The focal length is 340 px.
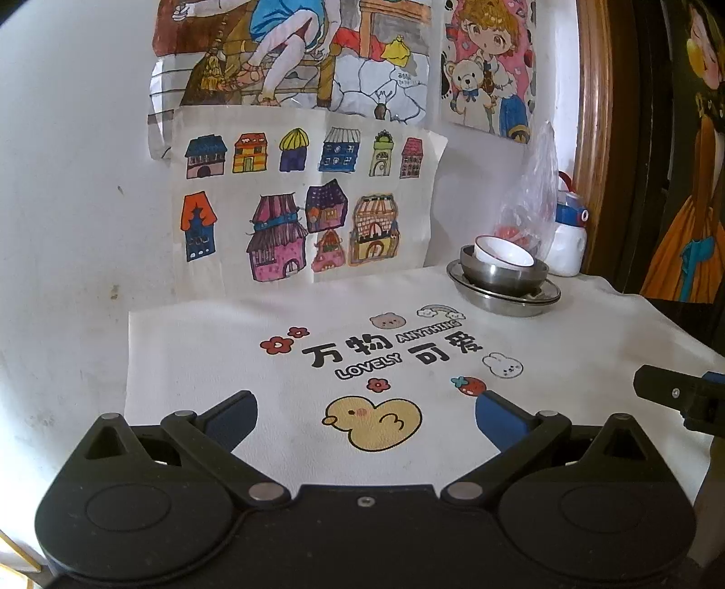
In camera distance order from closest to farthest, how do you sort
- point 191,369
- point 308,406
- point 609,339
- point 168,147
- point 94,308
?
point 308,406, point 191,369, point 168,147, point 94,308, point 609,339

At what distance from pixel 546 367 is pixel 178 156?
0.457 m

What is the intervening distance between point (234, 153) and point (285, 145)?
63 millimetres

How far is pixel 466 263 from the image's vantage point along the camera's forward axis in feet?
1.390

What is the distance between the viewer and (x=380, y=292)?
446 mm

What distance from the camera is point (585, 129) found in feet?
1.689

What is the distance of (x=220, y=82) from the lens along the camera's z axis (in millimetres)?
292

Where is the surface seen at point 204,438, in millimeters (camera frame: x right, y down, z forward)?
(-42, 33, 77)

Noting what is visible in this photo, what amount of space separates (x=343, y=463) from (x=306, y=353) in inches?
5.17

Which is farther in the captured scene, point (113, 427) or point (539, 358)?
point (539, 358)

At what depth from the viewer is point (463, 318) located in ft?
1.300

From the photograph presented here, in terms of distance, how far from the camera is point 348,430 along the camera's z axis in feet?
0.758

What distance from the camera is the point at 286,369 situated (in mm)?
289

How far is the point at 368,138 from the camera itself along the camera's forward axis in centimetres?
41.5

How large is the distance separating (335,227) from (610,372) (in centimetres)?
38.8

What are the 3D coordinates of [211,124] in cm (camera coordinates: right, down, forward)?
(-17.3, -21.1, 31.1)

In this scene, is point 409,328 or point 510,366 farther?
point 409,328

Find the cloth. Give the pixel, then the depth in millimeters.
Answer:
(227, 345), 313 millimeters
